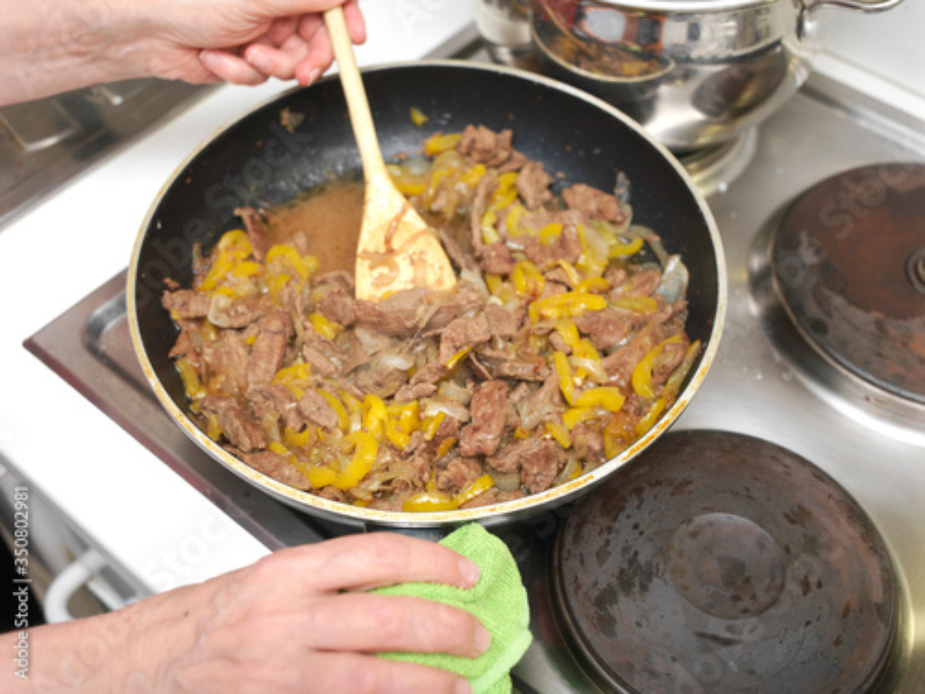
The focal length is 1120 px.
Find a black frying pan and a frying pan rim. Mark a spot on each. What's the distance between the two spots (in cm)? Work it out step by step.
Black frying pan: pixel (333, 150), depth ≈ 62.8 cm
Frying pan rim: pixel (437, 515), depth ≈ 44.6 cm
Gap across the image ≈ 18.8 cm
Depth gap = 62.8 − 44.6 = 18.2 cm
Total distance = √(gap across the image² + depth gap²) = √(18.8² + 18.2²) = 26.2 cm
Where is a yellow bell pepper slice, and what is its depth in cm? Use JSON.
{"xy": [443, 498], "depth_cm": 49.5}
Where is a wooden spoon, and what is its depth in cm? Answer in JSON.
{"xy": [383, 200], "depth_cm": 56.5}
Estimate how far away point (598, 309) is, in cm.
55.6
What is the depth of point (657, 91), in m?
0.554
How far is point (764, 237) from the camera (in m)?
0.586
